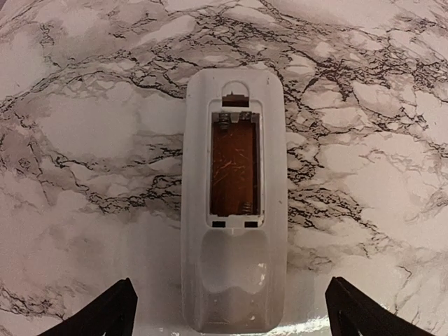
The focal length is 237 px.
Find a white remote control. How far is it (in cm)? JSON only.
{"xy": [235, 280], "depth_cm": 9.4}
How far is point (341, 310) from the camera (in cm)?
7.6
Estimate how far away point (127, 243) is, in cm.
11.6
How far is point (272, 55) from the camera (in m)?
0.132
